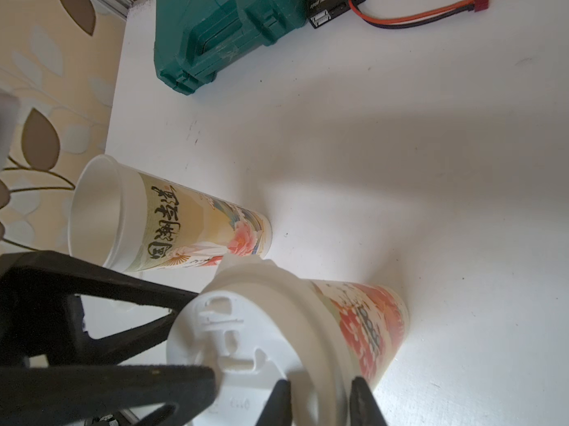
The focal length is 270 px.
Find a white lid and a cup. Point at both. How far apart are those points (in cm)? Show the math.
White lid: at (256, 328), depth ≈ 10.9 cm
Cup: at (144, 222), depth ≈ 20.0 cm
Offset in the image plane ≈ 11.1 cm
Depth offset = 20.0 - 10.9 = 9.1 cm
Distance = sqrt(offset in the image plane^2 + depth offset^2) = sqrt(11.1^2 + 9.1^2) = 14.4 cm
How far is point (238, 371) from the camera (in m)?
0.116
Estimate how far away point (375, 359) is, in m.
0.157
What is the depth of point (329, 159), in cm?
30.6
